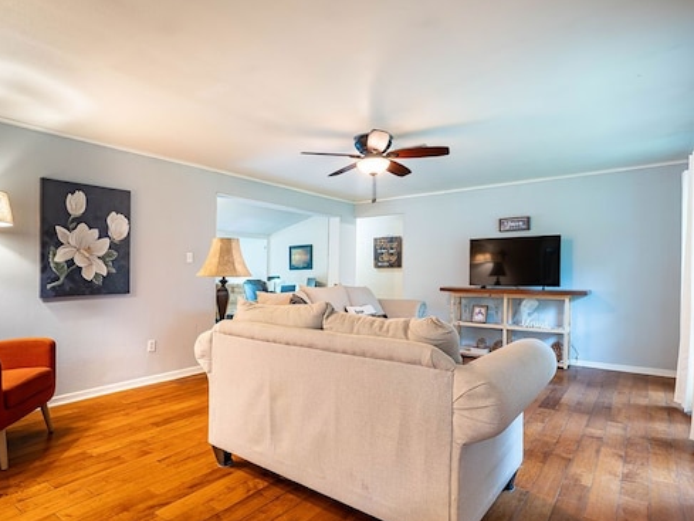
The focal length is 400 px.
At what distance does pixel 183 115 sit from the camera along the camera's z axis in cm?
300

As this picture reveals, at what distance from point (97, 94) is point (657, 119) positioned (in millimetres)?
4114

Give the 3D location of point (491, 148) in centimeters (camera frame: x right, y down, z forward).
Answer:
(137, -106, 389)

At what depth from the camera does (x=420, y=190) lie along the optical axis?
588 cm

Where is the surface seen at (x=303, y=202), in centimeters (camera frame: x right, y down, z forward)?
(-65, -84, 582)

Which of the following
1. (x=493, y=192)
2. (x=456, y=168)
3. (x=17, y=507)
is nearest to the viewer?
(x=17, y=507)

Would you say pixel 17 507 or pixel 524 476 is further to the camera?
pixel 524 476

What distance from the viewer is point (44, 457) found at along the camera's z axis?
2290mm

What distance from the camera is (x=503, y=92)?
8.84 ft

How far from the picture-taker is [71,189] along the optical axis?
3.36 metres

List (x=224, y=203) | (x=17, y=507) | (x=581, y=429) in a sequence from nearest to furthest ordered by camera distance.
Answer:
(x=17, y=507), (x=581, y=429), (x=224, y=203)

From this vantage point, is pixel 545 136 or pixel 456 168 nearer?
pixel 545 136

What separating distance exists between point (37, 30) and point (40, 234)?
186cm

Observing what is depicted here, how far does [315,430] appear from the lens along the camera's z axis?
1788 millimetres

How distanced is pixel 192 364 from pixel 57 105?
107 inches

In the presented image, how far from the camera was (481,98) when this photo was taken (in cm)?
277

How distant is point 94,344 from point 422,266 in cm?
437

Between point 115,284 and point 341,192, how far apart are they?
3.36 metres

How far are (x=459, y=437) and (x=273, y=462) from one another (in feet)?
3.39

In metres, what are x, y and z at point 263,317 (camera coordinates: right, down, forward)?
(-0.46, 0.31, 2.15)

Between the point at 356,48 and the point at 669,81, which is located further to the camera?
the point at 669,81

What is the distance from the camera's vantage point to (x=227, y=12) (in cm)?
183

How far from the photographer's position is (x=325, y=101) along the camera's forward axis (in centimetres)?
276
